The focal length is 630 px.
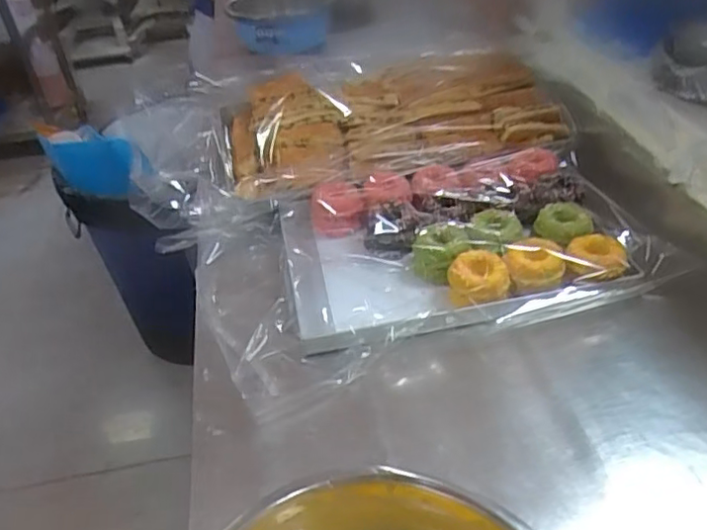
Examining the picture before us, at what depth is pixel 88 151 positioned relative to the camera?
3.740ft

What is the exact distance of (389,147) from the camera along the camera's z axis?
0.898m

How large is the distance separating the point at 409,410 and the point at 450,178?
0.358 meters

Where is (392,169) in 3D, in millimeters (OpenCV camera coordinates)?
(55, -135, 893)

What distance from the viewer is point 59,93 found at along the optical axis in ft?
6.164

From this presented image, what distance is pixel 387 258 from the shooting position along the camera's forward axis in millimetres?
813

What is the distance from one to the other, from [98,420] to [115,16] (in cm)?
114.1

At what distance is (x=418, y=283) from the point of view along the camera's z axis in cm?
79.6

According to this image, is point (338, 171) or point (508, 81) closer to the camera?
point (338, 171)

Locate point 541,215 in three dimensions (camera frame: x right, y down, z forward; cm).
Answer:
(24.4, -6.5, 81.8)

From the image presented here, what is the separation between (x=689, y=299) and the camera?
2.526 feet

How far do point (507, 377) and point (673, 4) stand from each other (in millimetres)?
820

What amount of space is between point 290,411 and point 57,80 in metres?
1.557

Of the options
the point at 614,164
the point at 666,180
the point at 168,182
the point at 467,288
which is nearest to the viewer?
the point at 467,288

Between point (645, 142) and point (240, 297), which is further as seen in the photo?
point (645, 142)

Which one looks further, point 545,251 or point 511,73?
point 511,73

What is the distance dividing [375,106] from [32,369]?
1230mm

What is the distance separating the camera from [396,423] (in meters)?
0.674

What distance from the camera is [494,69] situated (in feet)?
3.342

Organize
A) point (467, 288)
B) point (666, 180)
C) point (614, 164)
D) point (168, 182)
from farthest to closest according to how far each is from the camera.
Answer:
1. point (614, 164)
2. point (666, 180)
3. point (168, 182)
4. point (467, 288)

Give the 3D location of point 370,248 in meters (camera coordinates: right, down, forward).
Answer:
(0.022, -0.021, 0.826)

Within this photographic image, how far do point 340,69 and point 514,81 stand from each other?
0.291 metres

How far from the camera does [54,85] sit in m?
1.873
